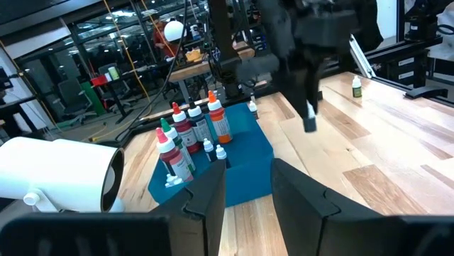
the orange-capped bottle at (218, 116) L/R of the gripper ... Left.
the green cap lateral side vs the fingertips ... Left.
end effector to the green cap axial ... 27.6 cm.
measured fingertip distance to the red bottle at (175, 163) ... 28.7 cm.
the orange-capped bottle at (218, 116) depth along approach from the fingertips ... 36.5 cm.
